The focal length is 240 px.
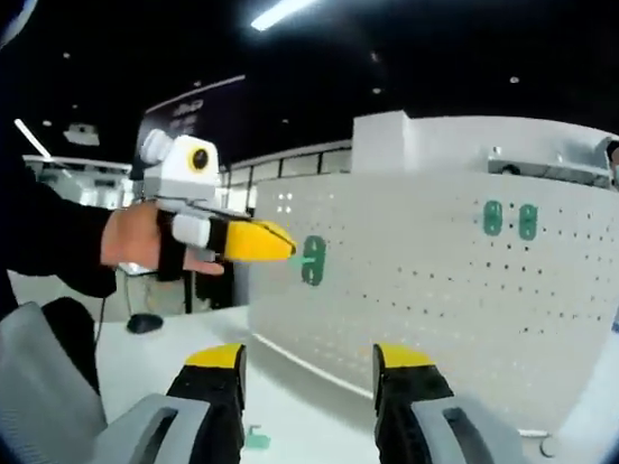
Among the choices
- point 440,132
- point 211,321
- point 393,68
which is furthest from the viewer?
point 440,132

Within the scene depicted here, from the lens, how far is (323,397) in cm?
32.5

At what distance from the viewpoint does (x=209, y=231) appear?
16.9 cm

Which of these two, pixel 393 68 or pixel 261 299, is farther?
pixel 393 68

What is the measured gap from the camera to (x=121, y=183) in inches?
163.35

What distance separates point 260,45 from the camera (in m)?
1.819

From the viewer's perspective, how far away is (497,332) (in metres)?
0.215

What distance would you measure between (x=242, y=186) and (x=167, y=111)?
4.661 meters

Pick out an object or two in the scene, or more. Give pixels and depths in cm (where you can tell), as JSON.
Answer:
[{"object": "pegboard", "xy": [440, 294], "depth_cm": 27.6}, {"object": "green hook assembly", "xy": [313, 261]}]

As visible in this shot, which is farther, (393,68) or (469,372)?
(393,68)

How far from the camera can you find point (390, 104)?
8.270ft

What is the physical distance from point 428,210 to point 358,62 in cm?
244.2

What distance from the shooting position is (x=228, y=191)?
5.508m

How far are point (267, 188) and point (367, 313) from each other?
1.090 ft

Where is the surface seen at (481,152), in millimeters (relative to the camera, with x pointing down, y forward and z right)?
(-884, 2025, 1908)

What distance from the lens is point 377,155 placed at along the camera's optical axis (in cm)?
272.8

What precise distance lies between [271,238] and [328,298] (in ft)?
0.868

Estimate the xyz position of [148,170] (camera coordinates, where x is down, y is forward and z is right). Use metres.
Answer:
(-0.063, 0.197, -0.164)
